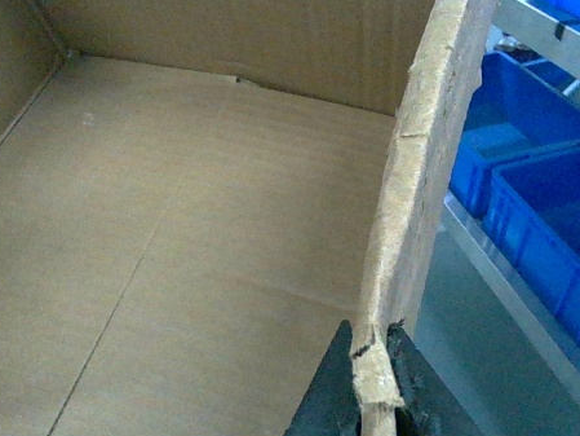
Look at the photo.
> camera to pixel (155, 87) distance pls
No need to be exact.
Approximately 368 mm.
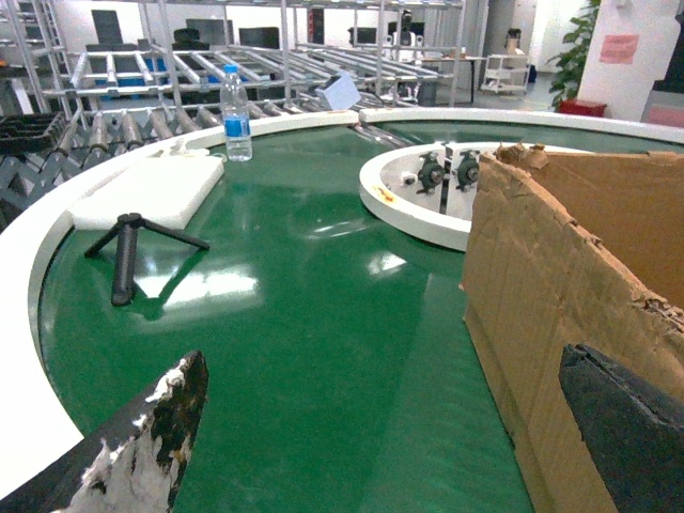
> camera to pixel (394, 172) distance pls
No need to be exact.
Approximately 977 mm.
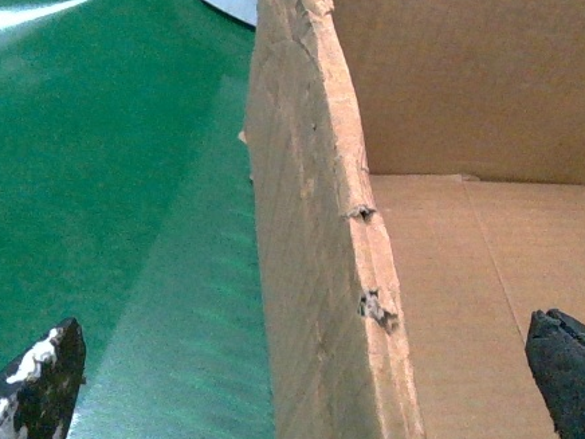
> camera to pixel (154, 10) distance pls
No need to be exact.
Approximately 499 mm.
